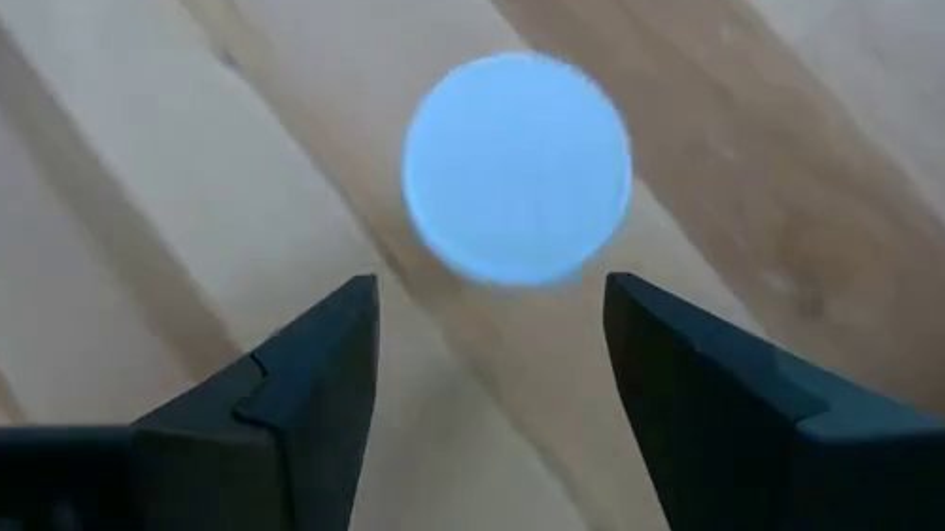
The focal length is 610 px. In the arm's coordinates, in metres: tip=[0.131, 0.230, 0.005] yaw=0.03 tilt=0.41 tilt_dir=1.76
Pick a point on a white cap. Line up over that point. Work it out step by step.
White cap: at (516, 167)
Spot straight below the gripper: (501, 286)
Offset right in the image ≈ 0.001 m
Offset up in the image ≈ 0.020 m
Image right, in the arm's axes = (cos(yaw), sin(yaw)) = (cos(0.03), sin(0.03)) = (1.000, 0.030)
Image up, in the arm's axes = (-sin(yaw), cos(yaw)) = (-0.030, 1.000)
Move = offset right × image right + offset up × image up = 0.001 × (1.000, 0.030) + 0.020 × (-0.030, 1.000) = (0.000, 0.020) m
New position = tip + move = (0.131, 0.230) + (0.000, 0.020) = (0.131, 0.250) m
Length of the move = √(0.000² + 0.020²) = 0.02000 m
Lined up already (within 0.02 m)? 0.02000 ≥ 0.02, so no
